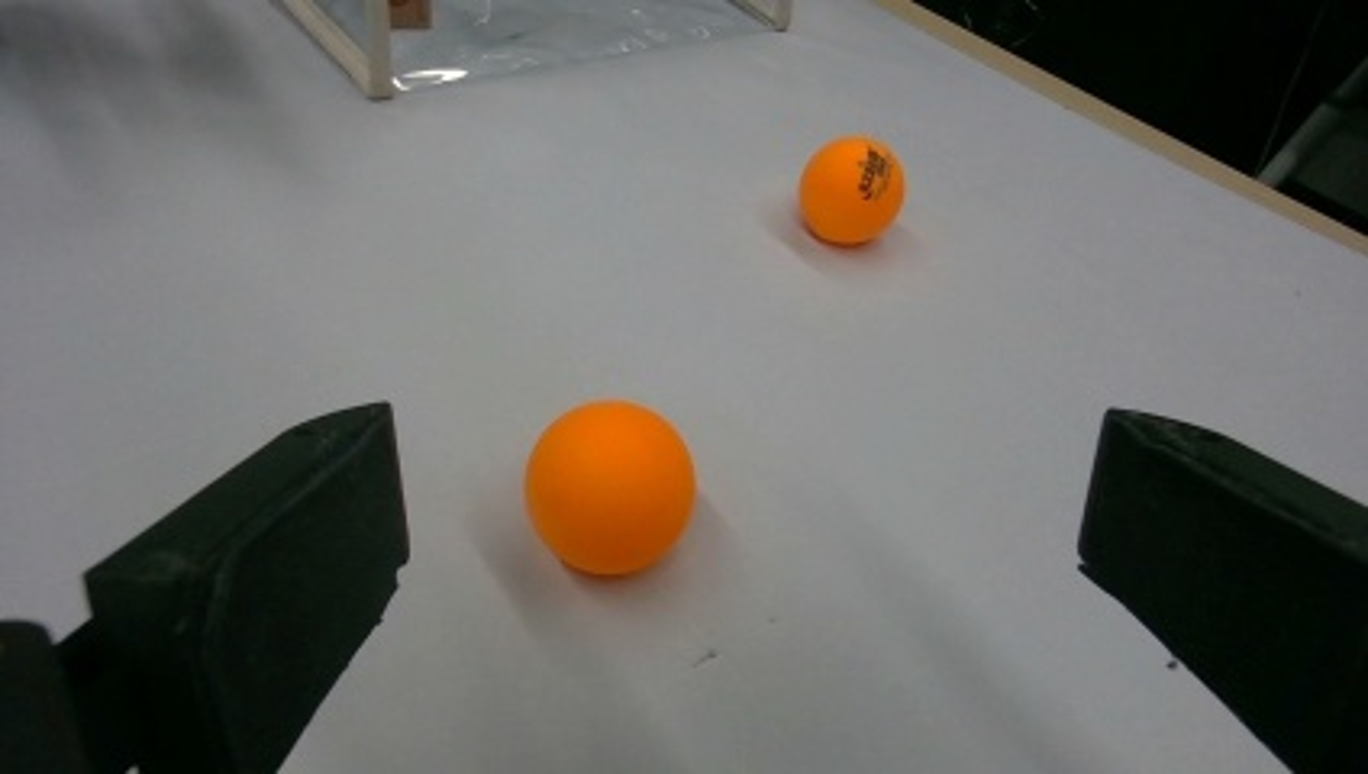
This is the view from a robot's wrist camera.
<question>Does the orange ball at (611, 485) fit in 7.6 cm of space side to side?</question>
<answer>Yes.</answer>
